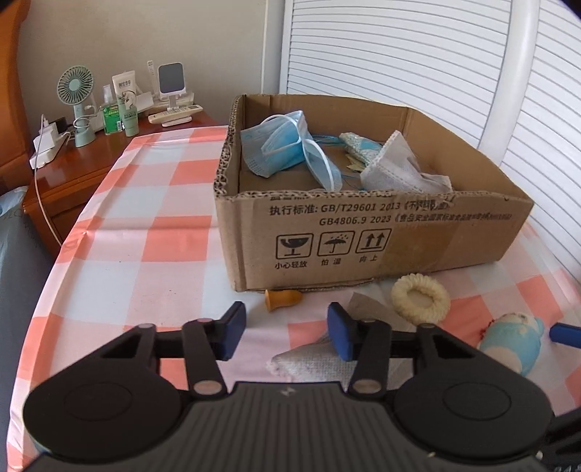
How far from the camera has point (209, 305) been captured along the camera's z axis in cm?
16.8

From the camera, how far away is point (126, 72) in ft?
1.37

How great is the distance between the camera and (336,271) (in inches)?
6.62

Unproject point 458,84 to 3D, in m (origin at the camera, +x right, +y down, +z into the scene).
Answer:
(0.317, -0.293, 0.367)

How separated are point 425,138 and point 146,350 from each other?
0.37 meters

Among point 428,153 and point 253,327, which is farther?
point 428,153

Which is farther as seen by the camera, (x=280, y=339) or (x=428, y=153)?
(x=428, y=153)

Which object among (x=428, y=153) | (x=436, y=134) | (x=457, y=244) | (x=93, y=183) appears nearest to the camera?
(x=457, y=244)

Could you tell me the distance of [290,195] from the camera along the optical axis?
12.4cm

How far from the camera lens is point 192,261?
193mm

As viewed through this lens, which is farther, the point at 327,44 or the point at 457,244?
the point at 327,44

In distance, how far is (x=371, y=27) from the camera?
1.520 feet

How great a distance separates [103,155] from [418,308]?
58.0cm

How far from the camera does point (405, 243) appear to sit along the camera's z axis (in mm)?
159

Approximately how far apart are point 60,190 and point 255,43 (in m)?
0.75

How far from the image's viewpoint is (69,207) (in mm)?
394

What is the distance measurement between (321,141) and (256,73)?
687mm

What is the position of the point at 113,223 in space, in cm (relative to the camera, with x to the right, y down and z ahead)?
(-16.1, -1.7, 21.3)

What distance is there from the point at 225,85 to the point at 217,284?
848 millimetres

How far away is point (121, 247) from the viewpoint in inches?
7.68

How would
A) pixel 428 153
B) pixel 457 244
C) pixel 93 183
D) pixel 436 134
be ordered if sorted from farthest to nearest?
pixel 93 183 > pixel 428 153 > pixel 436 134 > pixel 457 244

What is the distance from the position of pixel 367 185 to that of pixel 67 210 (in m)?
0.52

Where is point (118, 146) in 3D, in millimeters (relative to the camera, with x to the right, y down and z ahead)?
(-359, -202, 467)
